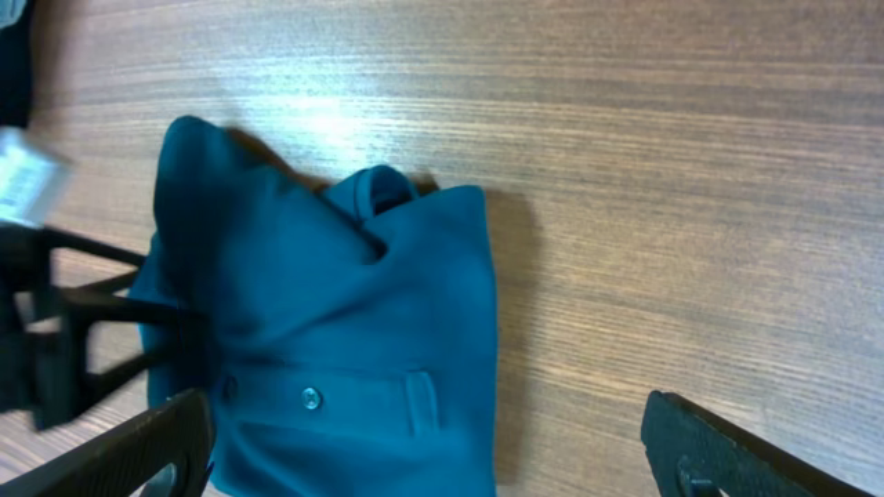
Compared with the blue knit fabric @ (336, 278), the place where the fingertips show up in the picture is lower.
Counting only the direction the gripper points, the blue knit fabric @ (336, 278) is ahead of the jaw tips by 5.3 inches.
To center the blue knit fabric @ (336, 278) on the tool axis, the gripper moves 2.1 inches left and 1.6 inches down.
